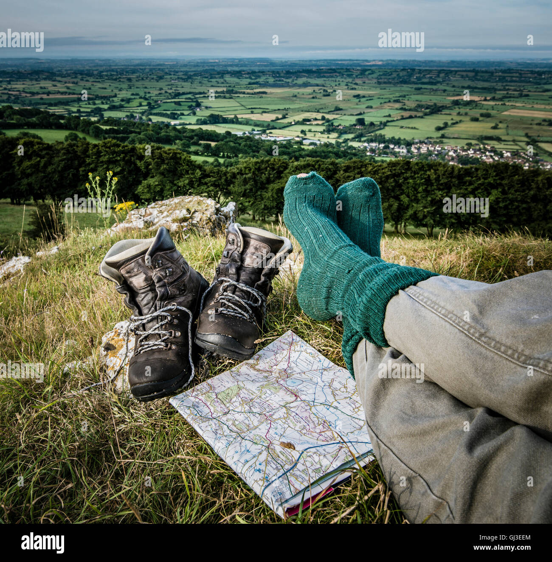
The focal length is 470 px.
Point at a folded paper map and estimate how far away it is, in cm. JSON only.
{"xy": [281, 422], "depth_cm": 60.6}
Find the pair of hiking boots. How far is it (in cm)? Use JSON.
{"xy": [190, 302], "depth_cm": 74.6}
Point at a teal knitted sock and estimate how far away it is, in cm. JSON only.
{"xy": [339, 266], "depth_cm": 71.8}
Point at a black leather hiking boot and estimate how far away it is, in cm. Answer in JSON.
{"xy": [157, 310], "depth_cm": 70.7}
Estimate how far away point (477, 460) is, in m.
0.44
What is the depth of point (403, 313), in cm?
54.2
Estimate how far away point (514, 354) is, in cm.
46.3
